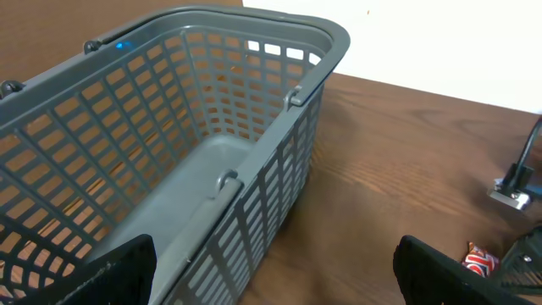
1. Quick check: fingertips to the basket at (157, 132), along the approach axis, how far? Reply in plain English.
Moving straight along its axis, the tool tip reaches the level of the basket at (157, 132) after 346mm.
2. How far apart sideways are the gripper tips and the basket at (157, 132), and in what direction? Reply in plain English.
To be in line with the basket at (157, 132), the fingertips should slide 190mm left.
